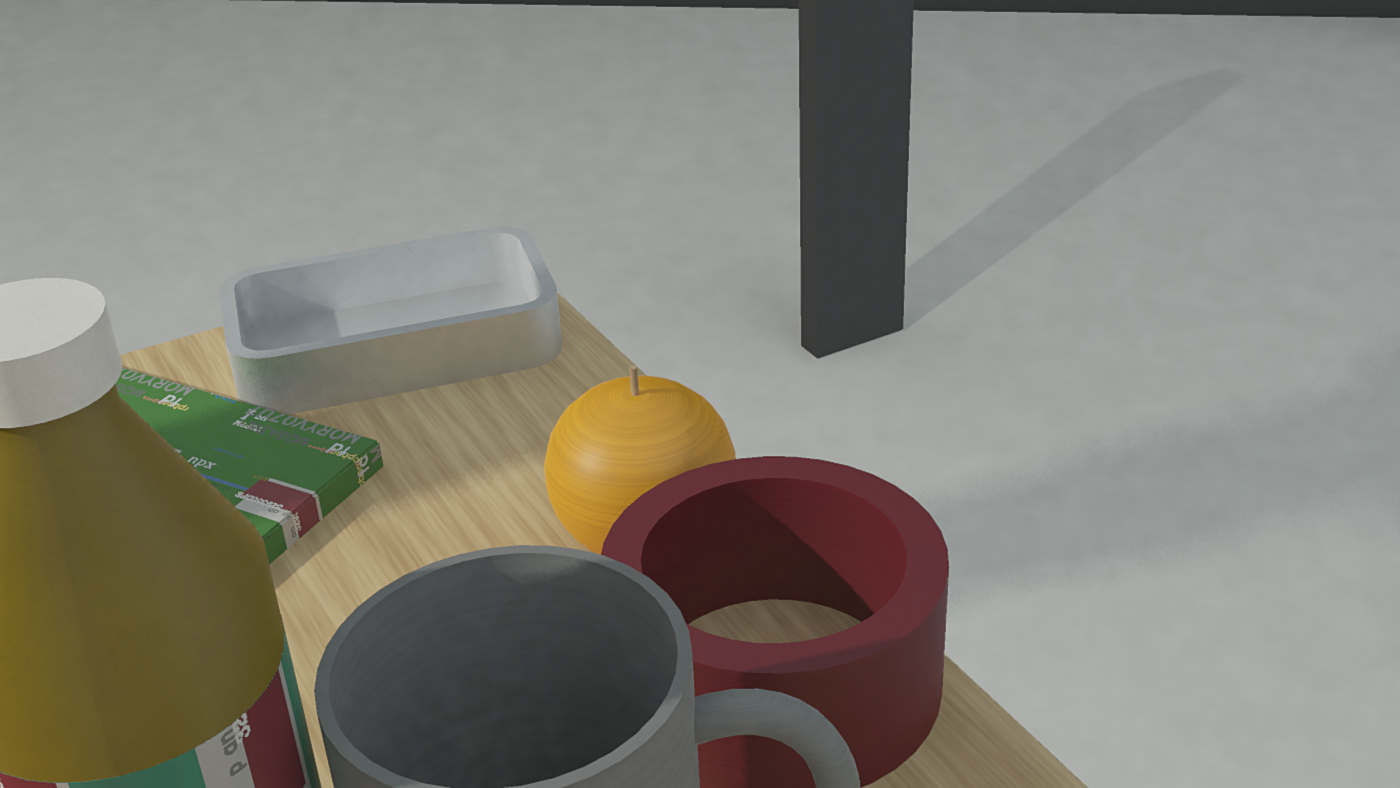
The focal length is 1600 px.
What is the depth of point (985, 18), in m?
3.305
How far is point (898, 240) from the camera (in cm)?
215.4
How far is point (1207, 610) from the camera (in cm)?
171.2
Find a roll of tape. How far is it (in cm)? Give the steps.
Location: (809, 558)
Opposite edges: (634, 501), (943, 672)
Size in pixels = √((943 - 634)² + (672 - 501)²) = 353 px
Real size ≈ 10.4 cm
Distance from the camera = focal length · real size / size in pixels = 1600 · 10.4 / 353 = 47.1 cm
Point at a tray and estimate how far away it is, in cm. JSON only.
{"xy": [387, 302], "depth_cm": 68.7}
